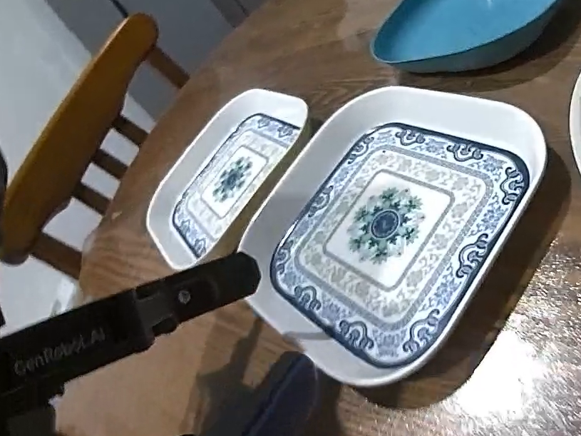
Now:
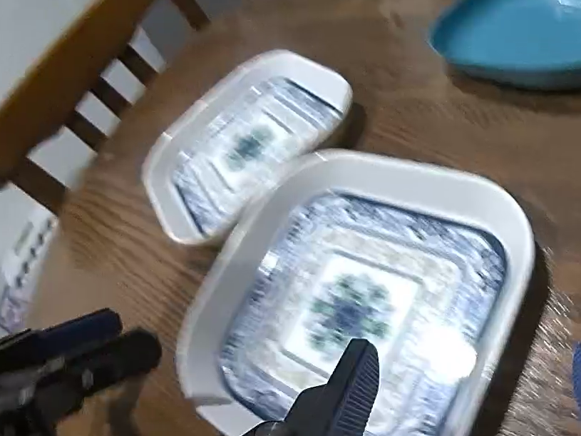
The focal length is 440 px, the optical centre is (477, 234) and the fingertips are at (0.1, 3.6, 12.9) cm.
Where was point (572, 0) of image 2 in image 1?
out of view
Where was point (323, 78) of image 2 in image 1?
[289, 106]
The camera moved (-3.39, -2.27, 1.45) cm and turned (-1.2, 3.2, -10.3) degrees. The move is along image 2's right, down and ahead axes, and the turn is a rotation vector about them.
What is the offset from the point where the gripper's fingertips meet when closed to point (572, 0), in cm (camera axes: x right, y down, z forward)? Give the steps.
Match in image 1: out of view, so can't triangulate
Estimated depth ~ 28.3 cm
Right of the camera ~ 7.0 cm
Down from the camera ~ -17.1 cm
From the fingertips = (right, down, depth) - fingertips = (7.0, -17.1, 28.3) - (0.1, 3.6, 12.9) = (6.9, -20.7, 15.4) cm
Would closing now pinch that exact spot? no
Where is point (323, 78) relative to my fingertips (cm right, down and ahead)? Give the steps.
Match in image 1: (289, 106)
Lens distortion: too large to triangulate
Estimated depth ~ 27.7 cm
Right of the camera ~ -10.6 cm
Down from the camera ~ -10.7 cm
From the fingertips = (right, down, depth) - fingertips = (-10.6, -10.7, 27.7) - (0.1, 3.6, 12.9) = (-10.7, -14.3, 14.8) cm
Would closing now pinch that exact spot? no
